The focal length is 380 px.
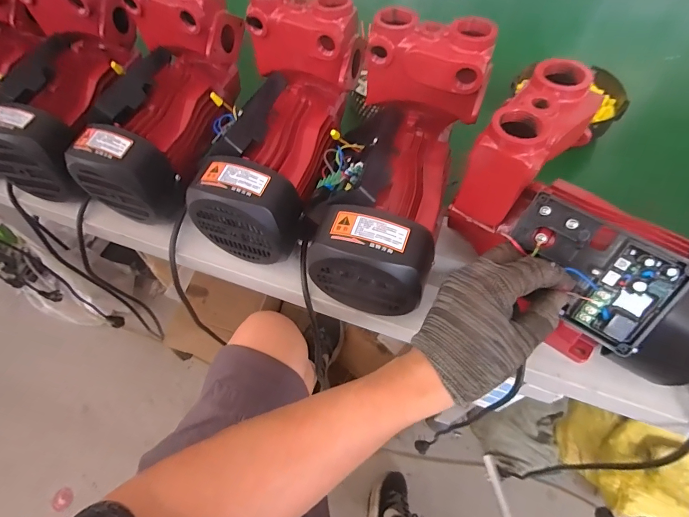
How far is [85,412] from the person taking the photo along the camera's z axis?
102.8 centimetres

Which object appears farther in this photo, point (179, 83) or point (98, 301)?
point (98, 301)

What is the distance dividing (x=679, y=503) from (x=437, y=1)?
2671 millimetres

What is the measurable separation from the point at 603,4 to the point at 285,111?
8.658ft

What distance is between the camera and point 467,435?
3.342 ft

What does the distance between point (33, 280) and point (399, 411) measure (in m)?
1.450

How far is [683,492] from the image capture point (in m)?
0.911

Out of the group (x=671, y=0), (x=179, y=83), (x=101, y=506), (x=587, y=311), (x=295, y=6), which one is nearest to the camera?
(x=101, y=506)

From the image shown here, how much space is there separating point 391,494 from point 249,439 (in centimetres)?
73.7

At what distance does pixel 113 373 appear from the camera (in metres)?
1.126

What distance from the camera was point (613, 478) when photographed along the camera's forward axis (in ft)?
2.935

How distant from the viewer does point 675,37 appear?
2086mm

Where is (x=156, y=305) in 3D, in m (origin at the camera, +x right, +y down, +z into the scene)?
(-0.651, 0.162, 1.281)

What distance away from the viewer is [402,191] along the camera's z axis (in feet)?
1.209

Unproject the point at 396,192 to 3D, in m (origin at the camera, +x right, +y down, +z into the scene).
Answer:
(0.050, -0.065, 0.368)

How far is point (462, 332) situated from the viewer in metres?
0.284

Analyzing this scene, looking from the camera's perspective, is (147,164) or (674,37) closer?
(147,164)

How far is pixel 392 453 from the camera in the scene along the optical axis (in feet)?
3.276

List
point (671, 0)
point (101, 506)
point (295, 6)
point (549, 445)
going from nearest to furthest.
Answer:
point (101, 506) → point (295, 6) → point (549, 445) → point (671, 0)

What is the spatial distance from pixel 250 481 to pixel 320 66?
16.04 inches

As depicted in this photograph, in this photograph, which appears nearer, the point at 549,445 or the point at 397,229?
the point at 397,229

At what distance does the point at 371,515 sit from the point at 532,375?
2.150ft

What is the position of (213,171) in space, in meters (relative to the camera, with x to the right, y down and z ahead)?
(-0.132, -0.088, 0.374)
